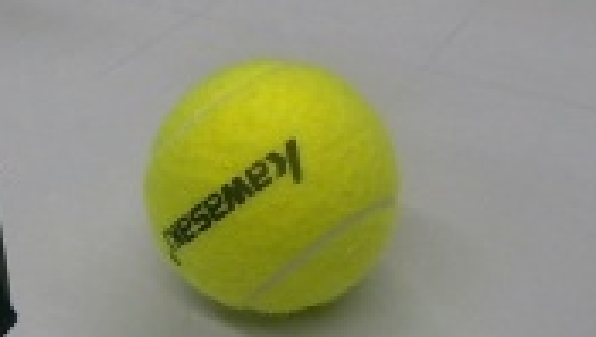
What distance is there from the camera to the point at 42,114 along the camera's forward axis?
291mm

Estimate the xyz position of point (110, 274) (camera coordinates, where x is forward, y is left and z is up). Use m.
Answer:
(0.218, 0.055, -0.031)

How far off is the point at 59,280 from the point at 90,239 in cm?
1.9

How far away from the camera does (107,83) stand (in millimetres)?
311

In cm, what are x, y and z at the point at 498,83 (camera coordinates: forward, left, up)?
(30.7, -8.4, 3.5)

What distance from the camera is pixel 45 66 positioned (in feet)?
1.06

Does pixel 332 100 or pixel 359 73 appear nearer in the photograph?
pixel 332 100

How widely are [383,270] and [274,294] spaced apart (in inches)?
1.99

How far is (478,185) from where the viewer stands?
0.25 m

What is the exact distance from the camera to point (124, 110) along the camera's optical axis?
0.29m

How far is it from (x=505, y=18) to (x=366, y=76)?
9.2cm

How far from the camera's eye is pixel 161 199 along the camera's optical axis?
17.9 centimetres

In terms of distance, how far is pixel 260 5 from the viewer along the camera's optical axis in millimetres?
373

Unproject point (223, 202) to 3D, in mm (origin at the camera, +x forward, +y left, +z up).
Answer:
(167, 17, -8)

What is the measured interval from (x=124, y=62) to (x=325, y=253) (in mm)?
184

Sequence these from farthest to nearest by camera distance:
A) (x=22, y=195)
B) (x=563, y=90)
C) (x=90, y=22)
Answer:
(x=90, y=22)
(x=563, y=90)
(x=22, y=195)

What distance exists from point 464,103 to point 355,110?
127 millimetres

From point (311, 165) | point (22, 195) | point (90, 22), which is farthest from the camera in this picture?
point (90, 22)

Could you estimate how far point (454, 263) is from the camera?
221 millimetres

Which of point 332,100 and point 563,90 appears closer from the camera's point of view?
point 332,100

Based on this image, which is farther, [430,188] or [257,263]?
[430,188]

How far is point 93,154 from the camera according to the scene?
0.878ft

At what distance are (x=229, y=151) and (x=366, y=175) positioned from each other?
1.28 inches
